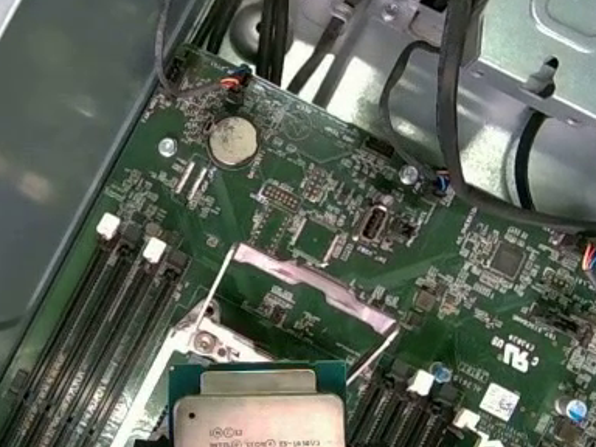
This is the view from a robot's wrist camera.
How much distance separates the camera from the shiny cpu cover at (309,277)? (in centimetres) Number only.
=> 25.5
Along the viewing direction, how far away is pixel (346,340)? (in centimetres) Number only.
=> 25.6
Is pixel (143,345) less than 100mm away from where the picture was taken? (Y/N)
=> N
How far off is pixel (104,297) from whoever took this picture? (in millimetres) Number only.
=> 245
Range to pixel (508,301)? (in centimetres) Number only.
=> 26.3
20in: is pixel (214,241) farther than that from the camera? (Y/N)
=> N
